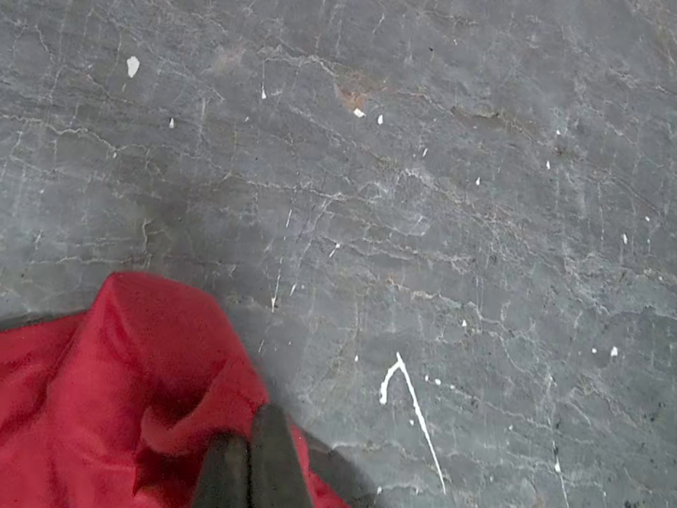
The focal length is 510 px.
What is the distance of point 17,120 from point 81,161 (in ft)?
0.113

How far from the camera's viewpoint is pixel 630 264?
38.1 centimetres

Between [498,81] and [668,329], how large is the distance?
19.0 cm

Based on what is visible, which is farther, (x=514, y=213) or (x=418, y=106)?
(x=514, y=213)

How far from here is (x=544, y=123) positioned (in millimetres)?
356

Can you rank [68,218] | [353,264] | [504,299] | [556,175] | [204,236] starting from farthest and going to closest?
1. [556,175]
2. [504,299]
3. [353,264]
4. [204,236]
5. [68,218]

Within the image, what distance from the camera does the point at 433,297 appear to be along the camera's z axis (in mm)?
311

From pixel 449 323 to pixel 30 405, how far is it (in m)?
0.217

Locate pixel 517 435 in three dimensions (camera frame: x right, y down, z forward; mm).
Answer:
(96, 91, 331)

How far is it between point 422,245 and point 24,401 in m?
0.213

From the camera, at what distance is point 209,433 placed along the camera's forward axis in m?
0.123

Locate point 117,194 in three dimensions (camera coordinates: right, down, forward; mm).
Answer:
(-107, -27, 233)

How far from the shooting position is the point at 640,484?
1.213 ft

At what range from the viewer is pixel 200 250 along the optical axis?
0.823ft

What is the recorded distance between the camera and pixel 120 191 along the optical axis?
9.19 inches

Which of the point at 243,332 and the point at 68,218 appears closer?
the point at 68,218

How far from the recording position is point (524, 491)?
1.086 feet

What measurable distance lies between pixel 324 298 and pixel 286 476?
20.0 cm

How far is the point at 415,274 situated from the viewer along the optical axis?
30.6 cm

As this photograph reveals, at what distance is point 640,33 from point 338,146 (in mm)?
272

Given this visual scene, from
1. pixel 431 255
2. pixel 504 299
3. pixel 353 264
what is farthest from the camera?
pixel 504 299

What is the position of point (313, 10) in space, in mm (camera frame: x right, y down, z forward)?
(-14, -133, 284)

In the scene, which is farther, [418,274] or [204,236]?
[418,274]
